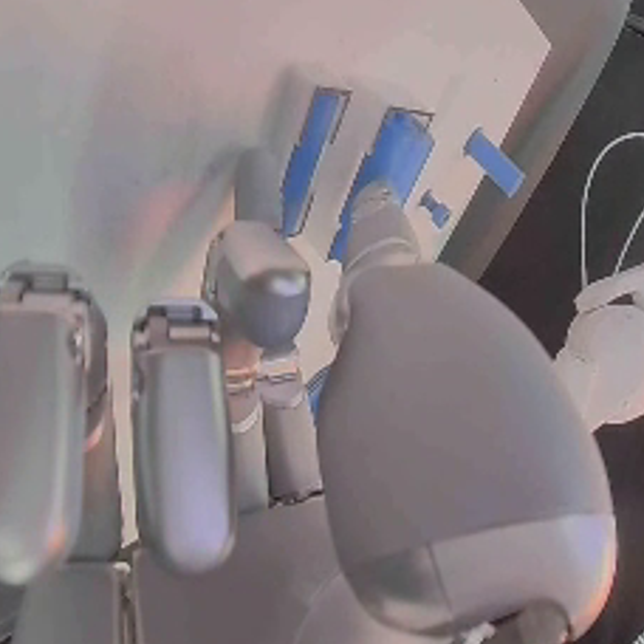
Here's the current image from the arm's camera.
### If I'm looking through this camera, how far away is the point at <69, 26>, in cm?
6.4 cm

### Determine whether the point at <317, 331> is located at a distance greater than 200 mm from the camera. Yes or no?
yes

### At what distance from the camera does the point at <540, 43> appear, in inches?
9.6 in

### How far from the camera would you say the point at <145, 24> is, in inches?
3.0 in

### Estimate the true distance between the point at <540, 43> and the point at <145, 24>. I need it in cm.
30.4 cm

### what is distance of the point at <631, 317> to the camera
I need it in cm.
27.4 cm

